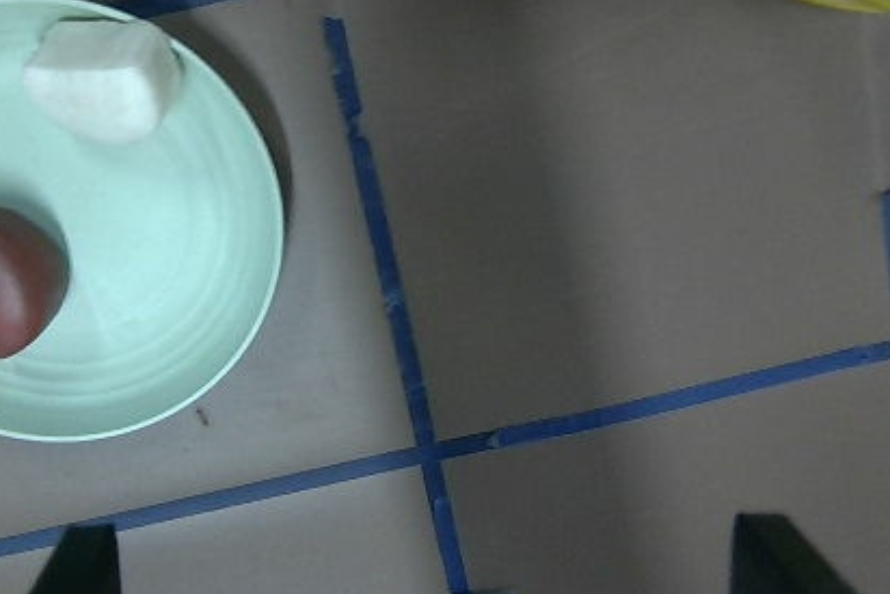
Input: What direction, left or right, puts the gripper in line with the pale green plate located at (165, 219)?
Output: left
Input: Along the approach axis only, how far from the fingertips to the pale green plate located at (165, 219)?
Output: ~293 mm
